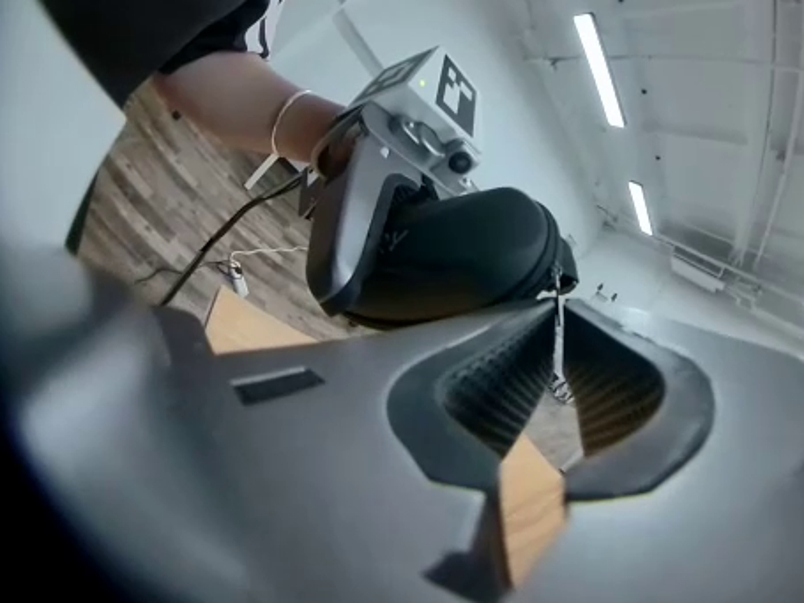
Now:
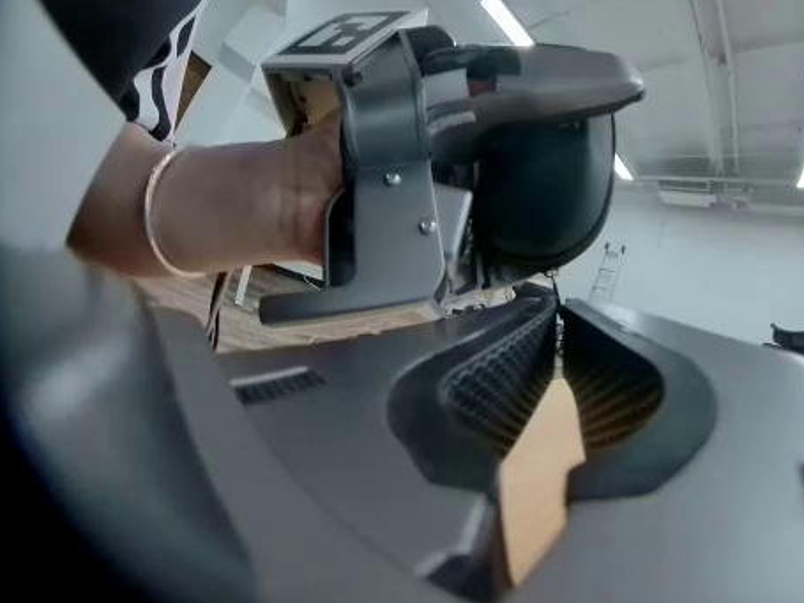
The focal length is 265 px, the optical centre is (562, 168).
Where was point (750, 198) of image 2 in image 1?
[756, 300]
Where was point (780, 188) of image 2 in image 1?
[789, 302]
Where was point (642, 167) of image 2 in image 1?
[665, 227]
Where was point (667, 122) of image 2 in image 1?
[705, 195]
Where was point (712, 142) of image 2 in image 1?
[742, 231]
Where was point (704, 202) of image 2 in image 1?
[710, 285]
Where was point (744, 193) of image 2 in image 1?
[753, 293]
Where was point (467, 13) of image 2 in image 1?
[558, 22]
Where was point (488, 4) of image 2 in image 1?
[580, 21]
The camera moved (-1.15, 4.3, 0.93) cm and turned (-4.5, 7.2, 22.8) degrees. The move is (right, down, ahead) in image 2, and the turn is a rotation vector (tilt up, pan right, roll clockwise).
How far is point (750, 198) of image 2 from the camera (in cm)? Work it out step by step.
Match in image 1: (756, 300)
Lens distortion: too large to triangulate
Estimated depth ≈ 366.6 cm
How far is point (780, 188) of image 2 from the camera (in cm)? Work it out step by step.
Match in image 1: (789, 302)
Lens distortion: too large to triangulate
Estimated depth ≈ 361.0 cm
